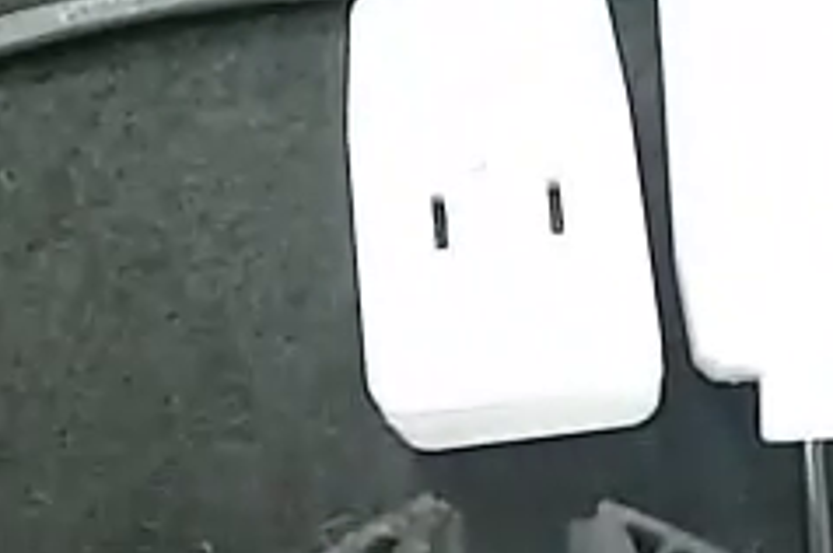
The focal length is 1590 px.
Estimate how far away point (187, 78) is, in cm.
18.6
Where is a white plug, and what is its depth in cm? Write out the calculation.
Position in the image: (509, 327)
Edge pixels: (353, 198), (634, 165)
Apparent span = √((634 - 353)² + (198 - 165)²) = 283 px
True span ≈ 2.9 cm
Depth = focal length · true span / apparent span = 1590 · 2.9 / 283 = 16.3 cm
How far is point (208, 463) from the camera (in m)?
0.18
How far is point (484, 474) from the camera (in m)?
0.18
